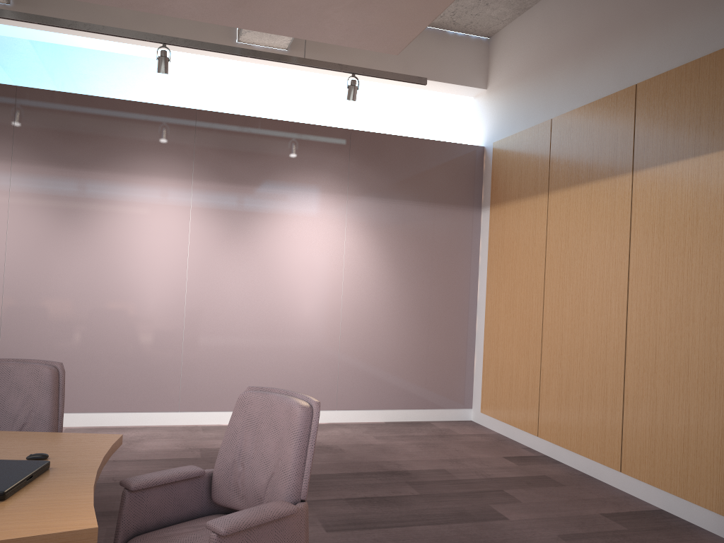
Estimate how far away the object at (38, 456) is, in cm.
216.7
